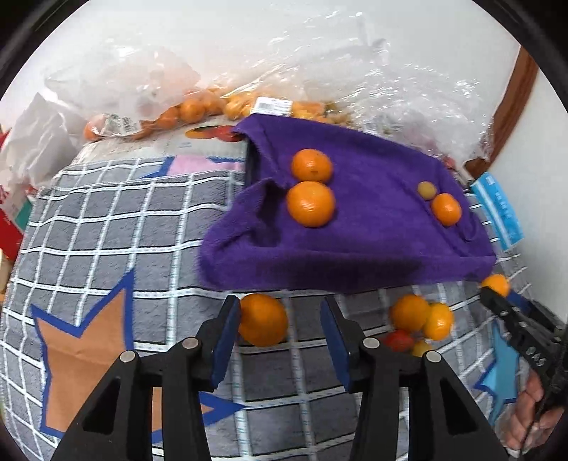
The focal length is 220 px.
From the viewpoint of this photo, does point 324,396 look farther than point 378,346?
Yes

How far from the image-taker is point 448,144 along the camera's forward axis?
27.7cm

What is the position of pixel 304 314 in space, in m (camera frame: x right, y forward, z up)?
(0.017, 0.150, -0.048)

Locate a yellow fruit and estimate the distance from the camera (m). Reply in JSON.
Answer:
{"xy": [419, 319], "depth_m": 0.139}

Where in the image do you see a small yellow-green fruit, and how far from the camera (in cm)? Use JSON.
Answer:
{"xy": [427, 190], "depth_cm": 24.4}

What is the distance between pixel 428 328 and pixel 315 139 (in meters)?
0.248

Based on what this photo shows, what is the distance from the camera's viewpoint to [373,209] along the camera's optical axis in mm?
222

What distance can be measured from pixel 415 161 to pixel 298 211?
25.5cm

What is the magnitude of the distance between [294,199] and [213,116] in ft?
0.791

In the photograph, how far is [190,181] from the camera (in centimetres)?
20.2

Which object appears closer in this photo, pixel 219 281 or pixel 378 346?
pixel 378 346

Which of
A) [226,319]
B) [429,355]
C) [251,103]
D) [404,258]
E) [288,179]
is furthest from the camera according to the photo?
[251,103]

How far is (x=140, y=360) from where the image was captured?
0.209 ft

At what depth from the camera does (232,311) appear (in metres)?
0.100

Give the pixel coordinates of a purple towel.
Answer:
(355,248)

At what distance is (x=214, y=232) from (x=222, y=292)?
4.6cm

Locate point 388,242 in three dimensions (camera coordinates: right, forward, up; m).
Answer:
(0.108, 0.200, 0.004)

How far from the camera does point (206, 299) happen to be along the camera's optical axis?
0.139m

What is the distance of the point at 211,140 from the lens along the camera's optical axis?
0.820ft

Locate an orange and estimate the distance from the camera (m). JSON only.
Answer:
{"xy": [262, 319], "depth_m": 0.118}

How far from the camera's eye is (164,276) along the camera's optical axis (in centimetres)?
14.4
